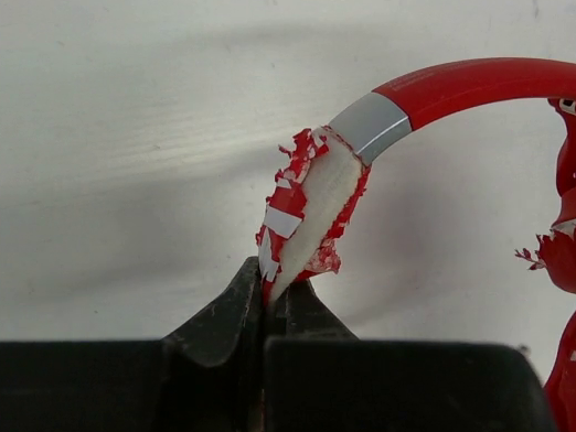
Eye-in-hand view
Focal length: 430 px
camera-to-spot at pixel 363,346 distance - 34 mm
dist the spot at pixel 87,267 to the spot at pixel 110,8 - 130 mm
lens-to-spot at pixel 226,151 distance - 235 mm
